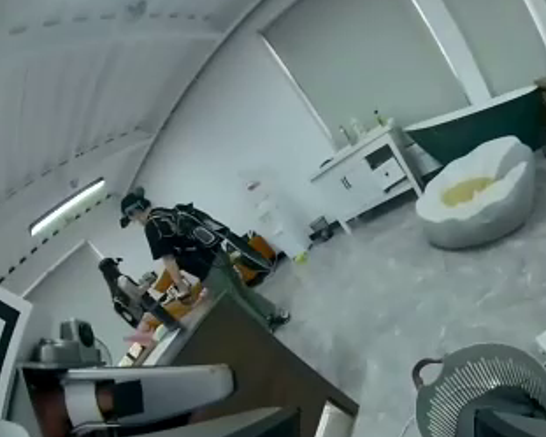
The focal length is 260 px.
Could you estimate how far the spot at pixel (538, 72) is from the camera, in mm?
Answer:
1730 mm
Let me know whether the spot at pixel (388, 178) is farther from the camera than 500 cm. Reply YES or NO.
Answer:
NO
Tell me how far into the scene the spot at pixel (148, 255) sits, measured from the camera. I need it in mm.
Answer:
5386 mm
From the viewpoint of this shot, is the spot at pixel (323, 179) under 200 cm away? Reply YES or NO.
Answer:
NO
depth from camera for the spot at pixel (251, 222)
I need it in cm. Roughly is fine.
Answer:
419 cm
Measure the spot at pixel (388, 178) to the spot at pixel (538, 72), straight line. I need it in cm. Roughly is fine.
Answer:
197 cm
